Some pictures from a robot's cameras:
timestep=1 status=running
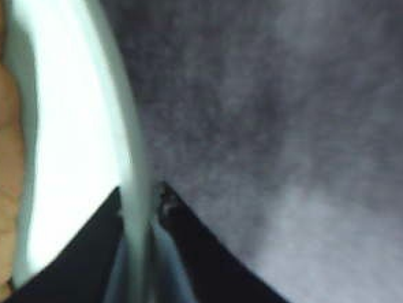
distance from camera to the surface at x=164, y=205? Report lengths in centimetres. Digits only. 12.2
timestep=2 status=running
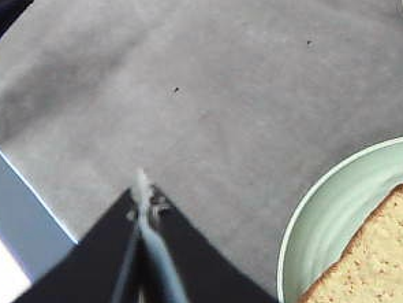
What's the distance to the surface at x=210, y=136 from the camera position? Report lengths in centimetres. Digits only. 50.6
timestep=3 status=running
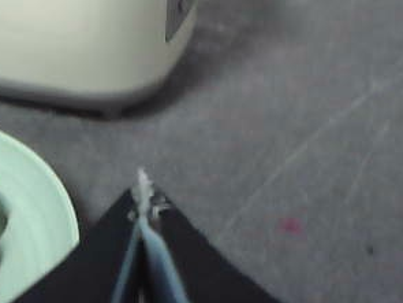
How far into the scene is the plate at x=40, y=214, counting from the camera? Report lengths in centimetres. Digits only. 28.1
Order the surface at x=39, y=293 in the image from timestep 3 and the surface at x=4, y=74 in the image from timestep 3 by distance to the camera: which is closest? surface at x=39, y=293 in the image from timestep 3
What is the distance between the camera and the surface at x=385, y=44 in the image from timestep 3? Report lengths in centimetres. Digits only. 46.4
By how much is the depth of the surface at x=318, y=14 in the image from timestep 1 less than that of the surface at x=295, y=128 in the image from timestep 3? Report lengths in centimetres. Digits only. 23.5
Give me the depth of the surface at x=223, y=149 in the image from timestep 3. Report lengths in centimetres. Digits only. 35.0
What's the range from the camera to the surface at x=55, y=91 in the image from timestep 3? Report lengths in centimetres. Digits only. 34.5
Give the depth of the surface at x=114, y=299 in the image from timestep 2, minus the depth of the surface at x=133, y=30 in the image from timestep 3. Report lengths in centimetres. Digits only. -23.5
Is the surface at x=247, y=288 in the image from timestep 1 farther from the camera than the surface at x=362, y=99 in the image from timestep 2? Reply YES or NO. NO
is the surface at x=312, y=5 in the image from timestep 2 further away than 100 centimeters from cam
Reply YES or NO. NO
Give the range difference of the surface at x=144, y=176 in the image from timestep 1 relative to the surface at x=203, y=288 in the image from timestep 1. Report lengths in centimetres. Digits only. 2.7
